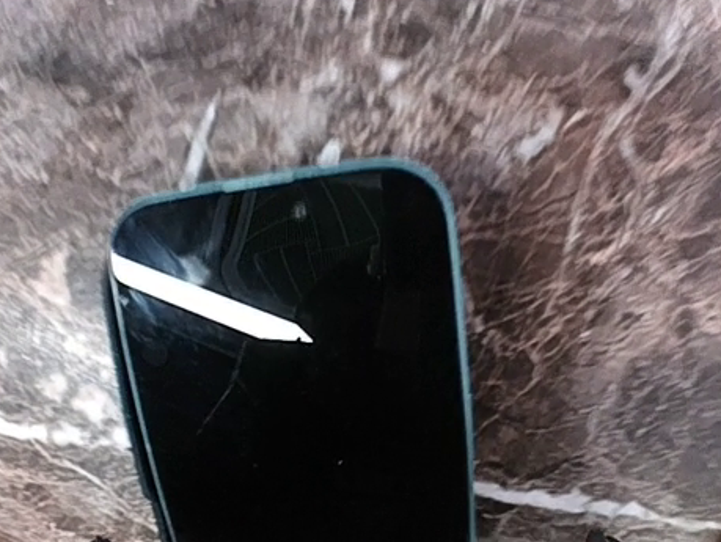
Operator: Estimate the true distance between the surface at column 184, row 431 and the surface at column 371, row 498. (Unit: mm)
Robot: Straight line: 42 mm.
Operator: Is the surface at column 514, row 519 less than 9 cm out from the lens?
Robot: No
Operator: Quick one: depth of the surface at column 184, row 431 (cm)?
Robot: 10.6 cm from the camera.
